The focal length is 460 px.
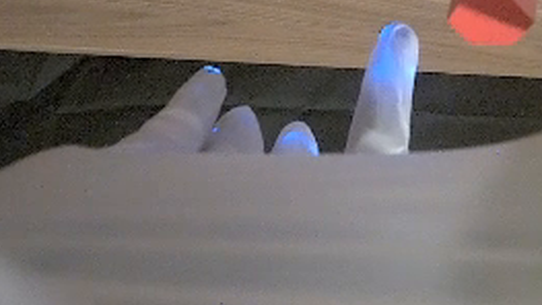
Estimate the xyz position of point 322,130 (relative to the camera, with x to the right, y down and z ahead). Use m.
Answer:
(0.068, -0.027, 0.578)

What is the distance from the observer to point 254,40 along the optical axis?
0.504 metres

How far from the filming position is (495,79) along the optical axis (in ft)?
2.170

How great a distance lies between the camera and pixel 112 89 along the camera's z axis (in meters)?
0.521

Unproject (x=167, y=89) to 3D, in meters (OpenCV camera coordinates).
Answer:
(-0.113, -0.068, 0.535)

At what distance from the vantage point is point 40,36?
18.56 inches

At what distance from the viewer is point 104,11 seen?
0.439 m

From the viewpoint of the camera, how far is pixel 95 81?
519 mm

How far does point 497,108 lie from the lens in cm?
65.7

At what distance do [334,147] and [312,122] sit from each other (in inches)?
1.63

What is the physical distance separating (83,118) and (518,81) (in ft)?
2.004

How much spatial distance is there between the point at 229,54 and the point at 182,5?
10.6cm

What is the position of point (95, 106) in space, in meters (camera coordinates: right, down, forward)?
(-0.182, -0.048, 0.514)

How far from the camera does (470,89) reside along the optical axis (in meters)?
0.647

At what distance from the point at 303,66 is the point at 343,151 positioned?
11.2 cm

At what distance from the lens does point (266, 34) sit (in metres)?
0.492

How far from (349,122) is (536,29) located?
0.256m
